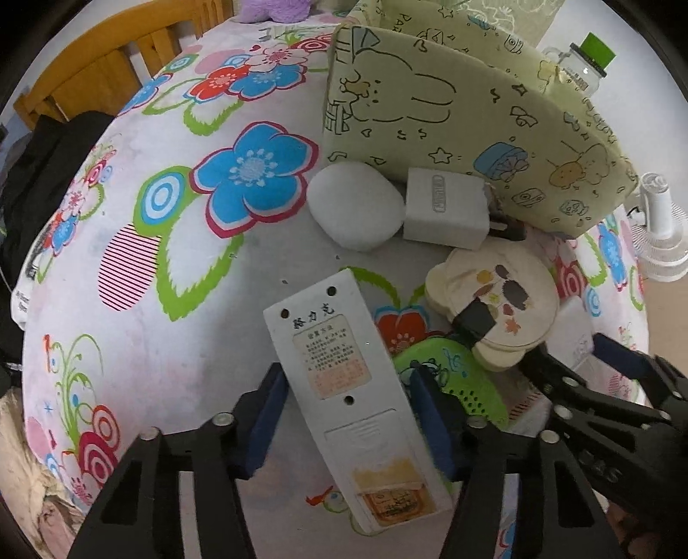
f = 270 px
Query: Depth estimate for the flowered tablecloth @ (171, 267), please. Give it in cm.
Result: About 12.9 cm from the camera.
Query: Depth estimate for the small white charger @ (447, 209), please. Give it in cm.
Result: About 12.5 cm from the camera.
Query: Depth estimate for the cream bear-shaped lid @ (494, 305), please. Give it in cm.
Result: About 12.5 cm from the camera.
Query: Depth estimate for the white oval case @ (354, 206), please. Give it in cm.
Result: About 13.1 cm from the camera.
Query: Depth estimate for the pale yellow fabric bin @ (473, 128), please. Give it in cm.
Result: About 9.5 cm from the camera.
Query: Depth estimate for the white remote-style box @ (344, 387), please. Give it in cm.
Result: About 10.2 cm from the camera.
